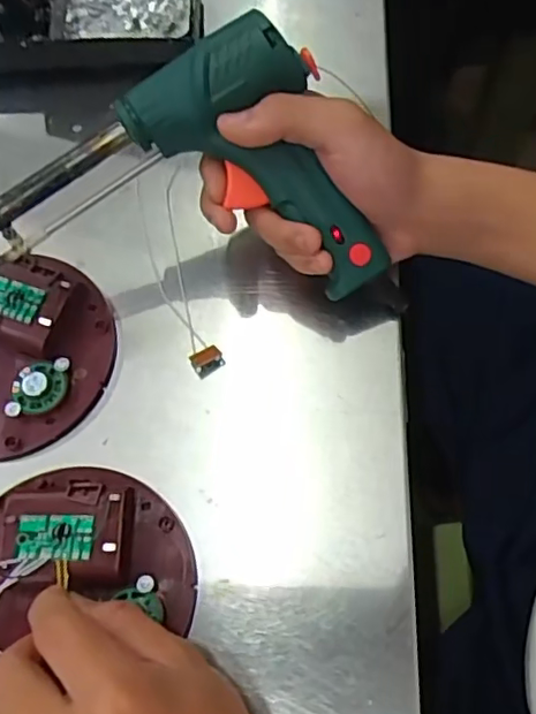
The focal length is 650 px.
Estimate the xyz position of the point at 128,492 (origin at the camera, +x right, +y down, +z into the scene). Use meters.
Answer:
(-0.069, 0.069, 0.338)

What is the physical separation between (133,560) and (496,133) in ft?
4.571

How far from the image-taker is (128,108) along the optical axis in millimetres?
328

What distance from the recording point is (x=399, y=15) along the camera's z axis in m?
0.860

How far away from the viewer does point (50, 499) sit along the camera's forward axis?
330 millimetres

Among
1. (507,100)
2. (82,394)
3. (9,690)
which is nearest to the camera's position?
(9,690)

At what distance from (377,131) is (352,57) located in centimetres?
19.1

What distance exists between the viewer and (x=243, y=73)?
0.324 m

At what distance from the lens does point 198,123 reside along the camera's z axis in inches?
12.93

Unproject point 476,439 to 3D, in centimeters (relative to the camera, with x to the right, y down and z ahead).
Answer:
(17.1, 6.8, 51.1)

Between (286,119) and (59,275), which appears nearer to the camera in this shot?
(286,119)

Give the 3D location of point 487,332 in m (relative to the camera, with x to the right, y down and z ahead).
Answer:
(0.175, -0.020, 0.499)

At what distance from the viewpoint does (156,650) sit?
28.3cm

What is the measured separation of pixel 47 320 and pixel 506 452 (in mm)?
348

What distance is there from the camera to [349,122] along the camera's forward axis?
321 millimetres

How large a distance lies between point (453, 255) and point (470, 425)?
0.613 feet

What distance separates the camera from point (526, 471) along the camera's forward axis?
1.602 ft

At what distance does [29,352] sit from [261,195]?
0.516 ft

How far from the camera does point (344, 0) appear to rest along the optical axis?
473 millimetres

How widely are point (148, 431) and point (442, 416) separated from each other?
264mm

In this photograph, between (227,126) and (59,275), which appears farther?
(59,275)

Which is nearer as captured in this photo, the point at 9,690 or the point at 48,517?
the point at 9,690

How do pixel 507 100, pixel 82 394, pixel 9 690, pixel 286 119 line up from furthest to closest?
pixel 507 100 > pixel 82 394 > pixel 286 119 > pixel 9 690
